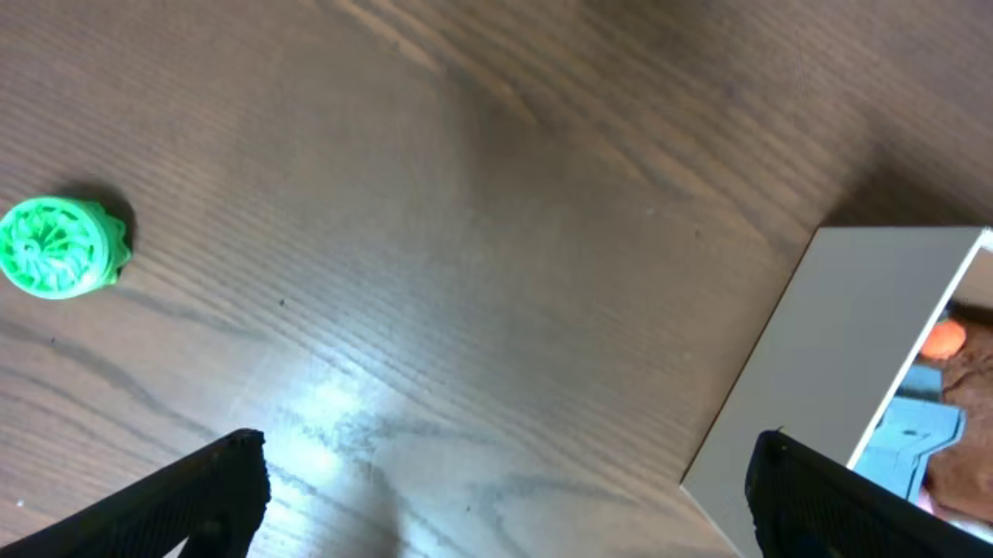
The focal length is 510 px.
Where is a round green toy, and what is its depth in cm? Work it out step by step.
Position in the image: (64, 248)
Edges: (65, 199), (65, 298)
Apparent size = 298 - 199 = 99 px
Physical size ≈ 5.1 cm
Depth = focal length × physical size / apparent size = 510 × 5.1 / 99 = 26.3 cm
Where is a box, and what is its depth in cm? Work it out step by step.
Position in the image: (880, 276)
Edges: (698, 506), (941, 228)
Apparent size = √((941 - 698)² + (506 - 228)²) = 369 px
Physical size ≈ 19.3 cm
Depth = focal length × physical size / apparent size = 510 × 19.3 / 369 = 26.7 cm
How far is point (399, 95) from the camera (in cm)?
28.4
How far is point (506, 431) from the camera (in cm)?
30.9
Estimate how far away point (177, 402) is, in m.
0.290
